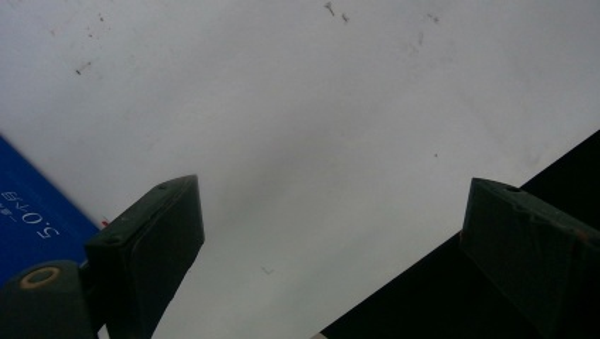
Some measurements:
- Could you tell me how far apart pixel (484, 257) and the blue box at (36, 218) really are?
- 198 mm
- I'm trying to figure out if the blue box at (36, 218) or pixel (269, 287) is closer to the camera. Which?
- The blue box at (36, 218)
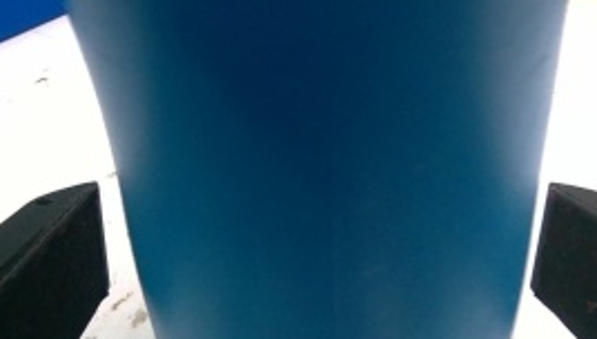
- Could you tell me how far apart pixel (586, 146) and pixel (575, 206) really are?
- 139 mm
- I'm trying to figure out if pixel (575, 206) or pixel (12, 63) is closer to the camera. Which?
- Pixel (575, 206)
